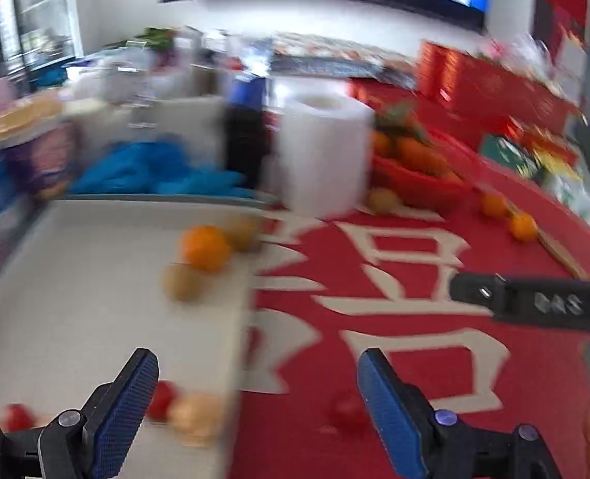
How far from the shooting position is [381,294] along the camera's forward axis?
22.8 centimetres

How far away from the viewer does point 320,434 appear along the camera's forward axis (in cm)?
14.9

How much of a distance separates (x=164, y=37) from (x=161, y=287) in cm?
181.2

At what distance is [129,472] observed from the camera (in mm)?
115

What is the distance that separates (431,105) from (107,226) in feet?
4.717

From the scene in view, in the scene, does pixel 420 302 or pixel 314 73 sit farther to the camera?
pixel 314 73

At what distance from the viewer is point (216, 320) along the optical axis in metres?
0.197

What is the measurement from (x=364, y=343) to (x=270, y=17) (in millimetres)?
1870

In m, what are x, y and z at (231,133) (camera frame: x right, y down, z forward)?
(-0.056, -0.098, 0.275)

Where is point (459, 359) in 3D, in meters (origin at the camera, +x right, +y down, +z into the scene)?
(0.117, 0.079, 0.188)

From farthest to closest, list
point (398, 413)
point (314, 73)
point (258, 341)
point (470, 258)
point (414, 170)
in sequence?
1. point (314, 73)
2. point (414, 170)
3. point (470, 258)
4. point (258, 341)
5. point (398, 413)

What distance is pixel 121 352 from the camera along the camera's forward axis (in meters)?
0.170

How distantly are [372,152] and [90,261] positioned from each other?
0.885ft

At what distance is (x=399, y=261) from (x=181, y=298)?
0.573 ft

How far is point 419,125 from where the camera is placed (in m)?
0.309

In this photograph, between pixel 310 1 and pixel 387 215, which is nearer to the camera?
pixel 387 215

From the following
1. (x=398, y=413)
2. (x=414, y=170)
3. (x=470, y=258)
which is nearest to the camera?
(x=398, y=413)

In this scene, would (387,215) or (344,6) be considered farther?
(344,6)

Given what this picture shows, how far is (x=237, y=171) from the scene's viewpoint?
29.3cm

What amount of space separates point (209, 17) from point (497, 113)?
1611 millimetres

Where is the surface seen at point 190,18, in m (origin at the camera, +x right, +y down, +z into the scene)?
(-0.556, -1.320, 1.460)

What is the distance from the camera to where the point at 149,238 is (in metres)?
0.248

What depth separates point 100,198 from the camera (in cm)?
23.9
